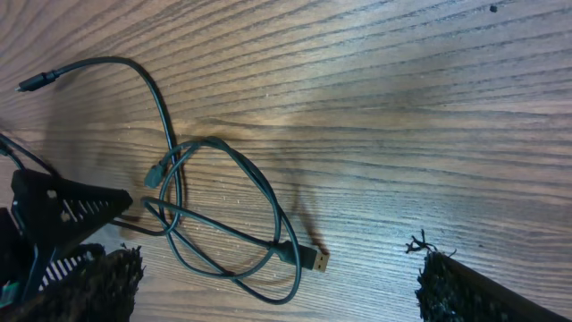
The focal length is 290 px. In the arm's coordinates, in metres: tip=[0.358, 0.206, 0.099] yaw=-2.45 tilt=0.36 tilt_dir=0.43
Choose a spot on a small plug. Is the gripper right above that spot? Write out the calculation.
Small plug: pixel (154, 178)
Where the gripper would land: (340, 163)
Gap right in the image ≈ -0.157 m
Gap up in the image ≈ -0.033 m
Image right, in the arm's axes = (cos(yaw), sin(yaw)) = (cos(-2.45), sin(-2.45)) = (-0.770, -0.638)
Image up, in the arm's axes = (-sin(yaw), cos(yaw)) = (0.638, -0.770)
Move = gap right × image right + gap up × image up = -0.157 × (-0.770, -0.638) + (-0.033) × (0.638, -0.770) = (0.100, 0.126) m
Target = tip + move = (0.358, 0.206) + (0.100, 0.126) = (0.458, 0.332) m
Distance to move = √(0.100² + 0.126²) = 0.161 m
Lined up (within 0.02 m)? 0.161 ≥ 0.02, so no
